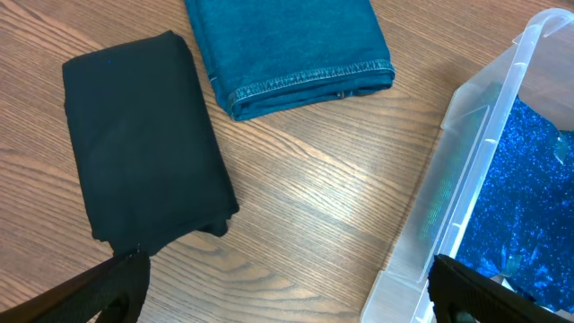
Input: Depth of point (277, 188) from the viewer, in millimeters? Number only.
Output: 361
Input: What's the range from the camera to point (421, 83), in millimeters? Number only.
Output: 398
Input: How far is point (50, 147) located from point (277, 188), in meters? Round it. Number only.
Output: 0.28
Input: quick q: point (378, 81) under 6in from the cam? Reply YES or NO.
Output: NO
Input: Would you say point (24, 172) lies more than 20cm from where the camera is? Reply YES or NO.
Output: YES
